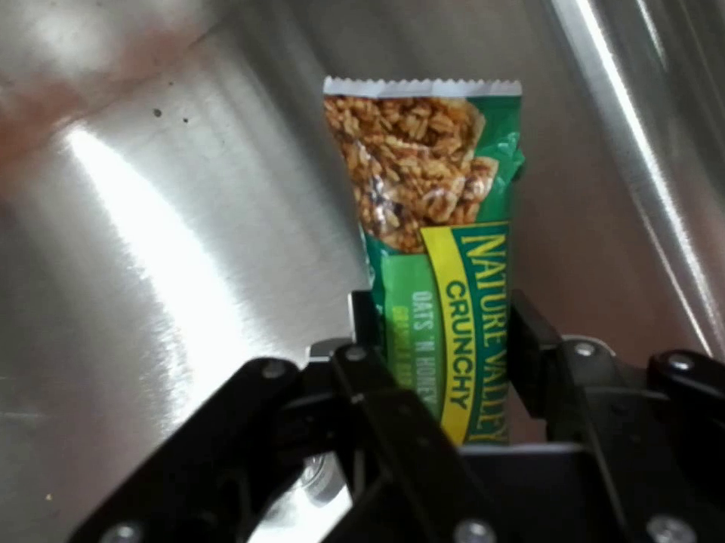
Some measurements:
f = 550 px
Which one is more in the foreground, pixel (181, 464) or pixel (526, 94)? Answer in a sentence.
Answer:
Pixel (181, 464) sits closer.
How far apart, point to point, are pixel (396, 458) and pixel (226, 422)? Tell me briefly.
Answer:
Looks like 34 mm.
From the camera, how far is pixel (35, 503)? Answer in a sentence.
Answer:
Its depth is about 224 mm.
